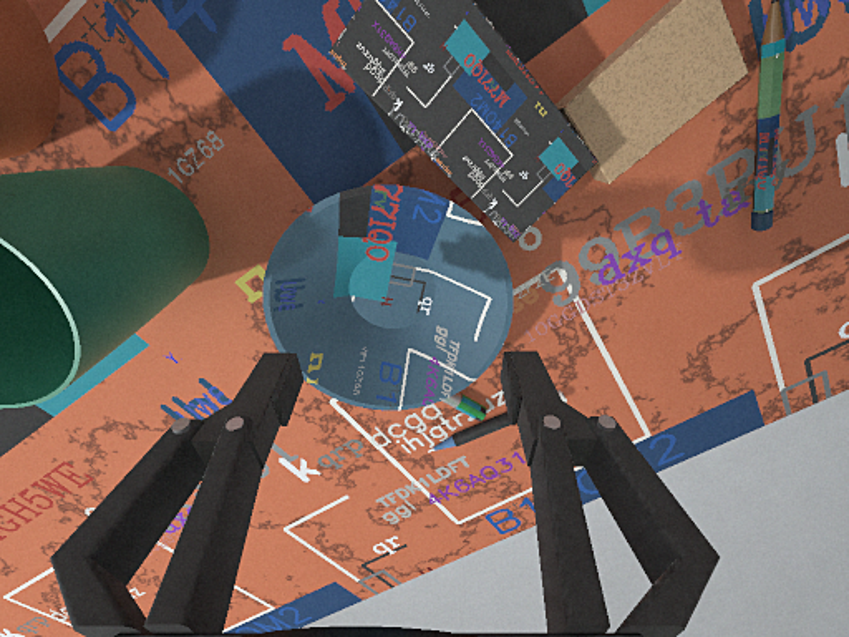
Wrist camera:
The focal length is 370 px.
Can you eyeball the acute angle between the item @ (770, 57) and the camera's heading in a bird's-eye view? approximately 15°
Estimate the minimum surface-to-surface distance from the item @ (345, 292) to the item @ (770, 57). approximately 0.136 meters
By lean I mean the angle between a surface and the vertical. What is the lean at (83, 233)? approximately 0°
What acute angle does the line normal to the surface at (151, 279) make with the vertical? approximately 89°
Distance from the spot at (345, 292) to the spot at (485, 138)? approximately 0.106 meters
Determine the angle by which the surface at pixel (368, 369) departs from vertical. approximately 49°
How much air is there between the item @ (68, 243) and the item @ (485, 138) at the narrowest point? approximately 0.095 meters
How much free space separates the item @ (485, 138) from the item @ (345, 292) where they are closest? approximately 0.004 meters
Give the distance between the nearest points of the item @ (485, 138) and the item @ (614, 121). approximately 0.005 meters
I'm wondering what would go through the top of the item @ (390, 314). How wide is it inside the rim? approximately 0.115 meters
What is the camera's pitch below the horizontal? approximately 62°
